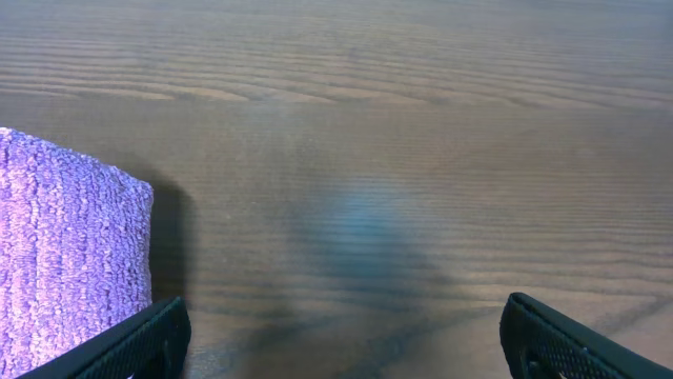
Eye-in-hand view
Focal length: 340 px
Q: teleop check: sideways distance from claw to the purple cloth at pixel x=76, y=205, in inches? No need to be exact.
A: 4 in to the left
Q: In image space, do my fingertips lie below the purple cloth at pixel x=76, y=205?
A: yes
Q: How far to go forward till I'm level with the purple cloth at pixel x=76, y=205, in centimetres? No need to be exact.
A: 5 cm
